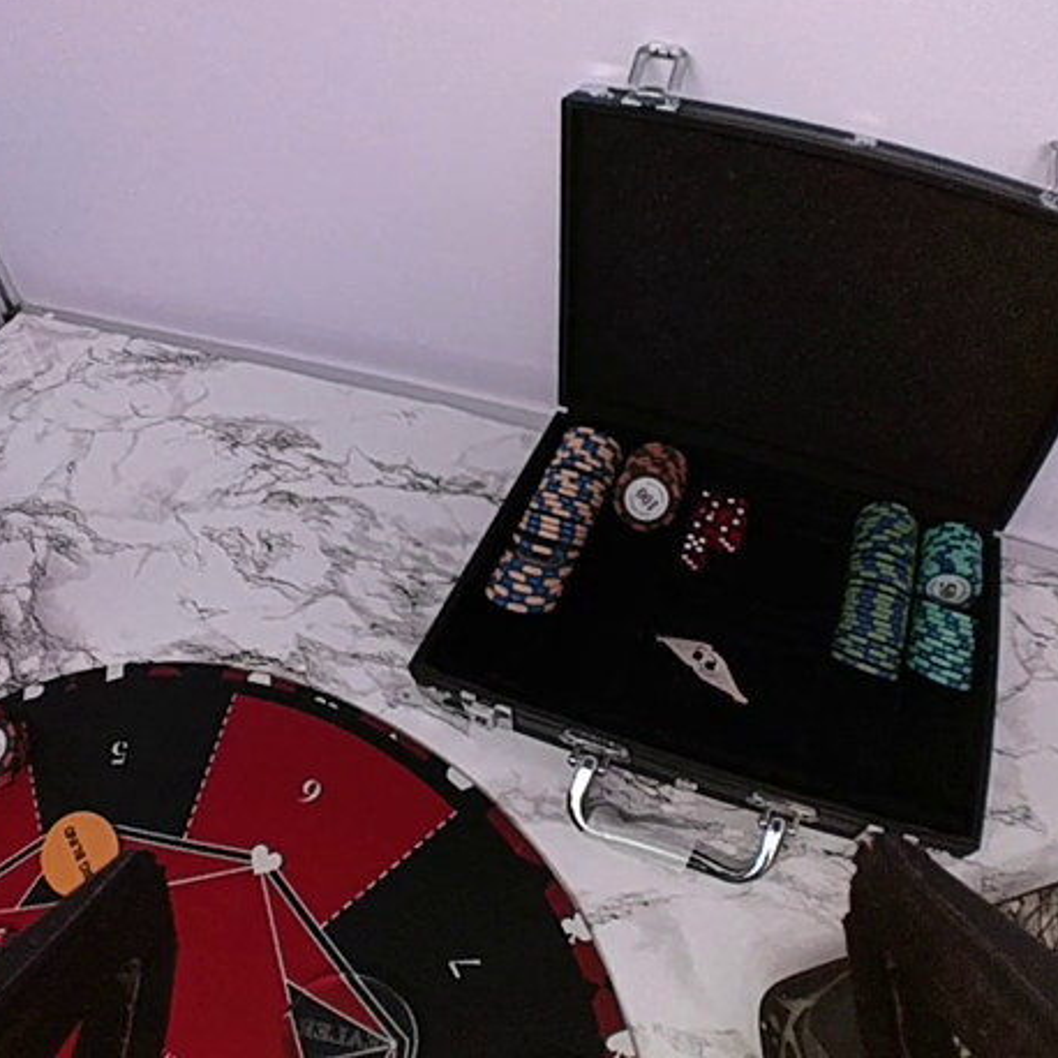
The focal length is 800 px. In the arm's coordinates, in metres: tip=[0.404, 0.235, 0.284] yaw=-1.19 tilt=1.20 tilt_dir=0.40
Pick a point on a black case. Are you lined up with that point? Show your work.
Black case: at (851, 319)
Where the gripper would land, going straight down: (531, 1042)
Gap right in the image ~ 0.179 m
Gap up in the image ~ 0.307 m
Image right, in the arm's axes = (cos(yaw), sin(yaw)) = (cos(-1.19), sin(-1.19)) = (0.372, -0.928)
Image up, in the arm's axes = (-sin(yaw), cos(yaw)) = (0.928, 0.372)
Move = gap right * image right + gap up * image up = 0.179 * (0.372, -0.928) + 0.307 * (0.928, 0.372) = (0.351, -0.052) m
Target = tip + move = (0.404, 0.235) + (0.351, -0.052) = (0.755, 0.183) m
Length of the move = sqrt(0.351**2 + (-0.052)**2) = 0.355 m
Lined up (within 0.02 m)? 0.355 >= 0.02, so no
